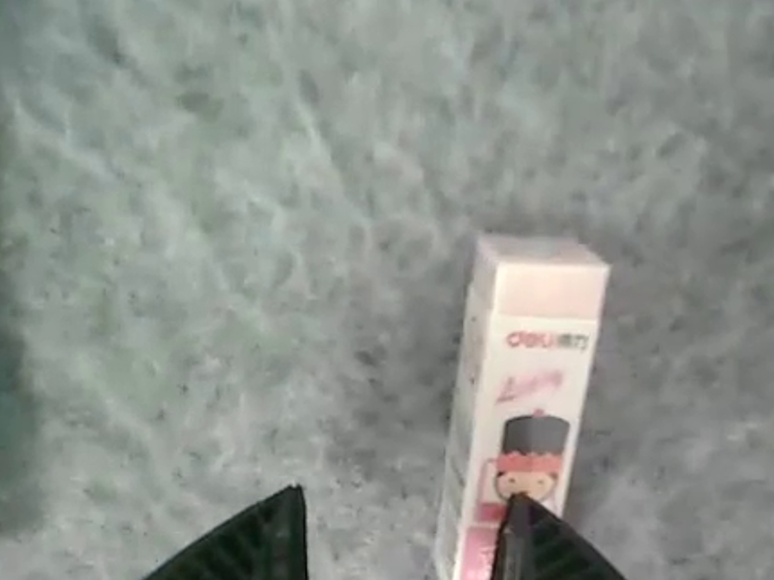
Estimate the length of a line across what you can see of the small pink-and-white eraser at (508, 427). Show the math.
Real span ≈ 2.0 cm
Endpoints: (450, 418), (576, 438)
Apparent span = √((576 - 450)² + (438 - 418)²) = 128 px
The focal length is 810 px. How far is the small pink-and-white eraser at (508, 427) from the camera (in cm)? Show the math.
Depth = focal length · real span / apparent span = 810 · 2.0 / 128 = 12.7 cm
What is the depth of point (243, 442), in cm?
13.5
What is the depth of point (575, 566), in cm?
11.0
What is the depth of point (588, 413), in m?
0.13
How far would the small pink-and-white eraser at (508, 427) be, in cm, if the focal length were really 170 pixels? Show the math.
Depth = focal length · real span / apparent span = 170 · 2.0 / 128 = 2.7 cm
